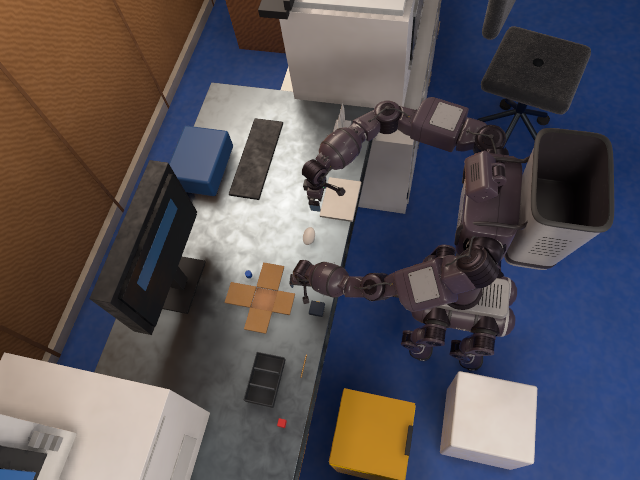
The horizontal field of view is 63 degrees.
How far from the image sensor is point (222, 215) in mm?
2552

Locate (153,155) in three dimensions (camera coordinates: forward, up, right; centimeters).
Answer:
(374.1, 60.0, -118.1)

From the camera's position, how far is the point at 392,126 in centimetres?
191.8

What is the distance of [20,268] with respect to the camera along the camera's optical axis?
2749 millimetres

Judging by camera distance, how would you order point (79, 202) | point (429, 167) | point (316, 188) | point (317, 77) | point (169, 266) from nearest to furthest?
1. point (316, 188)
2. point (169, 266)
3. point (317, 77)
4. point (79, 202)
5. point (429, 167)

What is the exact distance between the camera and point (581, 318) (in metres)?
2.956

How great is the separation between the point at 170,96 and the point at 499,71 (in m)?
2.328

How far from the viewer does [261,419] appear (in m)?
2.107

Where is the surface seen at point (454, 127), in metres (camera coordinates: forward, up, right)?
(1.837, 0.392, 0.469)

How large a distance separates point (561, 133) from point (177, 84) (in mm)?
3112

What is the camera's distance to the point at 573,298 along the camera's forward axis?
301.1cm

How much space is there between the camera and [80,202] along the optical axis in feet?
10.328

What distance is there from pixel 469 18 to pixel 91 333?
3.518 m

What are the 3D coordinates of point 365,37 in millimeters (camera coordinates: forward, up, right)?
(2361, 907, 204)

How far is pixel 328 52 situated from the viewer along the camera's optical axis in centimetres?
249.0

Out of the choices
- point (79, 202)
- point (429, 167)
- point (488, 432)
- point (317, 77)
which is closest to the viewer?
point (488, 432)

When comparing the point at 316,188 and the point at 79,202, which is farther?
the point at 79,202

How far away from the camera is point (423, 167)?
3.497 metres

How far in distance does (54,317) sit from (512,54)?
3.072 meters

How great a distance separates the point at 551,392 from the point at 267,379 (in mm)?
1589

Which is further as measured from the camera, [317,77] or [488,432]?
[317,77]

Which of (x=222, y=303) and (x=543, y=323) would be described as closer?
(x=222, y=303)

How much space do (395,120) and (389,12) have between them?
64.9 cm
